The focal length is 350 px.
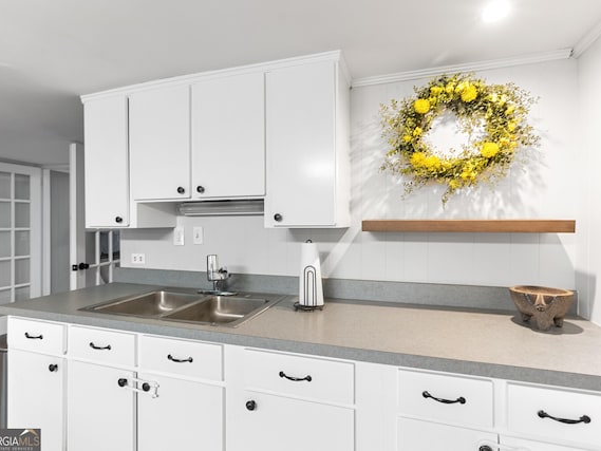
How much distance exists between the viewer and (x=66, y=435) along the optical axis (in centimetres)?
171

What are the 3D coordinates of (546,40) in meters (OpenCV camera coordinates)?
(1.09, -0.82, 1.49)

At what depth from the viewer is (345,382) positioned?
123 cm

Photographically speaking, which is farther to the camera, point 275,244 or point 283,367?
point 275,244

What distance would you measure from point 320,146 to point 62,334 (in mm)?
1533

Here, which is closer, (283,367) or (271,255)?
(283,367)

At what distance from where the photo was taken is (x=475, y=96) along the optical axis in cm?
166

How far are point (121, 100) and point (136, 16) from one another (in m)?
0.82

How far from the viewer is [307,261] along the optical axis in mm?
1728

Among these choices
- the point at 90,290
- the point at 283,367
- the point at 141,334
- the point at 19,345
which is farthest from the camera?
the point at 90,290

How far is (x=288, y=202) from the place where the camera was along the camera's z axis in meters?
1.72

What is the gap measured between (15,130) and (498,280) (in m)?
3.69

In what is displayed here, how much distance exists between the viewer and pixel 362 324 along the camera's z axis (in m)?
1.47

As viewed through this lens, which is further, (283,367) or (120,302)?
(120,302)

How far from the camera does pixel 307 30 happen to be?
145cm

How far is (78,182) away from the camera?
2982 millimetres

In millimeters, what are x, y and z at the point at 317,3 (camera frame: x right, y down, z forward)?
(64, -820, 1274)

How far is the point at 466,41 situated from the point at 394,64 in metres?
0.35

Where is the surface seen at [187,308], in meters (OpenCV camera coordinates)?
(-0.59, 0.44, 1.83)

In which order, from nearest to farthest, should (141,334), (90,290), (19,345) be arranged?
(141,334) → (19,345) → (90,290)

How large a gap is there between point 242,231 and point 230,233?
83 mm

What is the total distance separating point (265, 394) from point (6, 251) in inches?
153

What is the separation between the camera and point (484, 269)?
173cm
